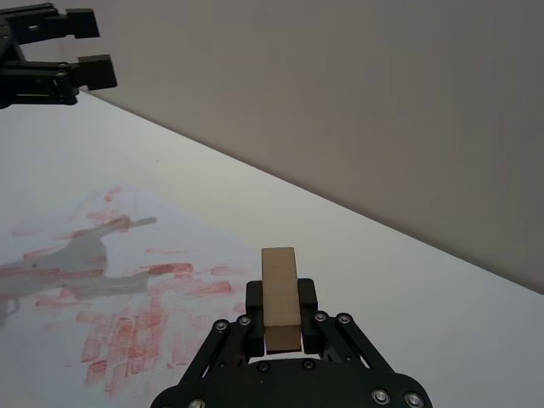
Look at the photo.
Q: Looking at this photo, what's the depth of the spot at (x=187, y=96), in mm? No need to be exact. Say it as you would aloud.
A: Five hundred twenty-three millimetres
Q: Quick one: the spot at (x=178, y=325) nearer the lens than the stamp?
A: No
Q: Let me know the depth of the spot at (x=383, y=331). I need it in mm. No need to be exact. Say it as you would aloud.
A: Two hundred eighty-three millimetres
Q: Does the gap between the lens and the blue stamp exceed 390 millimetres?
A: No blue stamp visible
